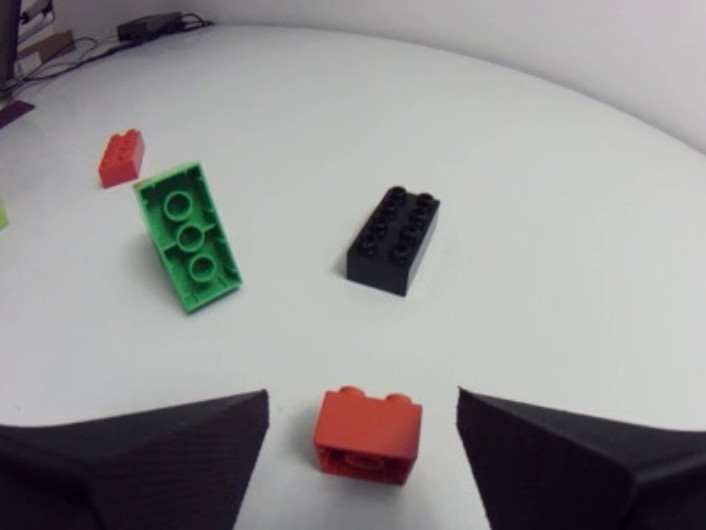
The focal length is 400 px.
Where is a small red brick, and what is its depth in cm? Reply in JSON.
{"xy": [367, 434], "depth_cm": 11.6}
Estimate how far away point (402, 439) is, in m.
0.115
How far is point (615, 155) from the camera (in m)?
0.337
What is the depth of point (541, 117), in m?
0.386
